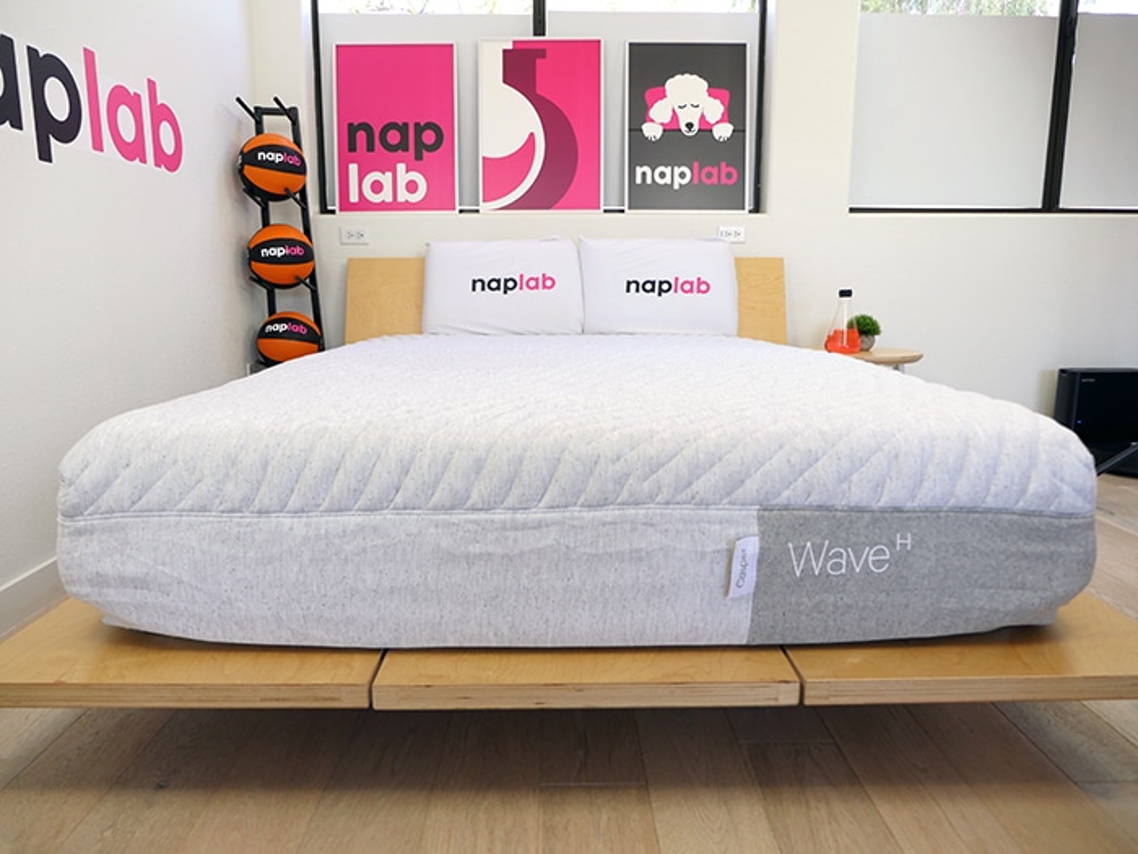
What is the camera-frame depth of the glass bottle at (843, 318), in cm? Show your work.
Edge pixels: (851, 288), (841, 354)
Physical span parallel to the image plane ≈ 25.0 cm
Apparent span = √((851 - 841)² + (354 - 288)²) = 67 px
Focal length ≈ 790 px
Depth = focal length · physical span / apparent span = 790 · 25.0 / 67 = 294.8 cm
